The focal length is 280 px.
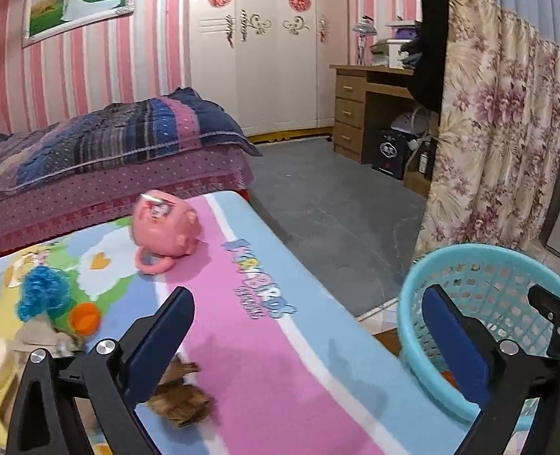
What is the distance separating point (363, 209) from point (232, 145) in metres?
0.773

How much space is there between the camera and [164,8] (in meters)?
1.987

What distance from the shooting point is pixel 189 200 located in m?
0.468

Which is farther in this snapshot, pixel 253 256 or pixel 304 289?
pixel 253 256

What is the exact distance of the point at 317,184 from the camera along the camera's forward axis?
5.630 ft

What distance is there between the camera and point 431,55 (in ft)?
3.324

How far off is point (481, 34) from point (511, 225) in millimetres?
797

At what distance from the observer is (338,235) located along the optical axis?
1240 mm

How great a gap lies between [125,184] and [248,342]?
93.7cm

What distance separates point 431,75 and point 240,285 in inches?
53.52

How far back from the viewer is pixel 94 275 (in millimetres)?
307

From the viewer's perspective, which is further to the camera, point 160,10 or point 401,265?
point 160,10

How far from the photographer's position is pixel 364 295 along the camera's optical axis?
92.8cm

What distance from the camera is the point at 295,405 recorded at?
0.599 feet

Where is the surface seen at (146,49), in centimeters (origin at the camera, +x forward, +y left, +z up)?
(215.1, 139.4, 173.5)

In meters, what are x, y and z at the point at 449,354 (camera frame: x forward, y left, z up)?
(0.077, -0.057, -0.045)

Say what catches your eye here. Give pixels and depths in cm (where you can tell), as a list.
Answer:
- orange cap (85, 317): 24.1 cm
- blue fluffy tuft (42, 290)
- pink pig cup (165, 230): 30.5 cm
- bed (93, 152): 86.2 cm

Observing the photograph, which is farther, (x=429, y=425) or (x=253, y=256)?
(x=253, y=256)
